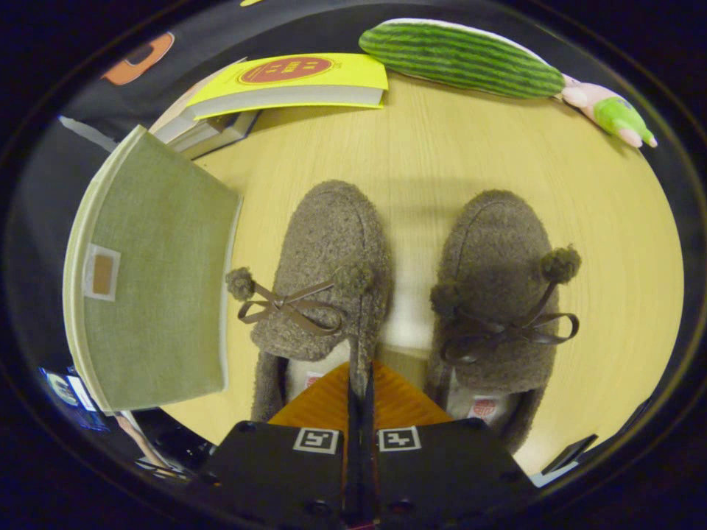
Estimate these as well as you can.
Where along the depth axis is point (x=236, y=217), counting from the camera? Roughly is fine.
26 centimeters
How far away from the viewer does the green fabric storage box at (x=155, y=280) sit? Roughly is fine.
15 centimeters
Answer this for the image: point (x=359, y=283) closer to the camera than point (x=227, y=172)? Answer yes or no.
yes
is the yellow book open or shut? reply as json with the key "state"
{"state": "shut"}
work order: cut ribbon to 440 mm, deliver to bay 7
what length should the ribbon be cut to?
440 mm
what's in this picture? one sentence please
a fisheye view from above a gripper, showing a pair of fuzzy brown slippers on a light wooden table with a greenish fabric-covered item, a yellow book and a green striped plush toy around them.
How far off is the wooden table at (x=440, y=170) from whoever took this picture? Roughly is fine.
21 centimeters
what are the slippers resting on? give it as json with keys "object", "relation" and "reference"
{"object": "slippers", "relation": "on", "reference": "wooden table"}
